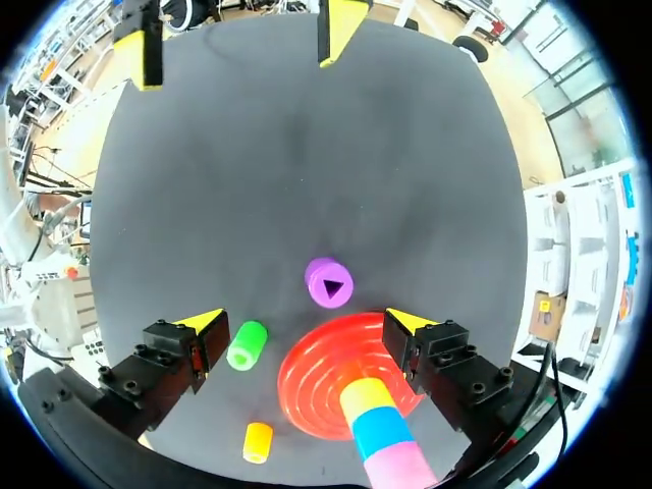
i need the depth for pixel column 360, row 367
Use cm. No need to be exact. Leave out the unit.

17

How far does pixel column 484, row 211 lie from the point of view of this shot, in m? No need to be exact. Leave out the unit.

0.20

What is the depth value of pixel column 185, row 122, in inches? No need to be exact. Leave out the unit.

8

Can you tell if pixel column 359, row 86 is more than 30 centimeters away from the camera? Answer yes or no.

no

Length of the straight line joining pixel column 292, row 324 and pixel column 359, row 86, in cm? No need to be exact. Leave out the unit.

27

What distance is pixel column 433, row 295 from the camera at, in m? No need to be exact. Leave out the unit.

0.20

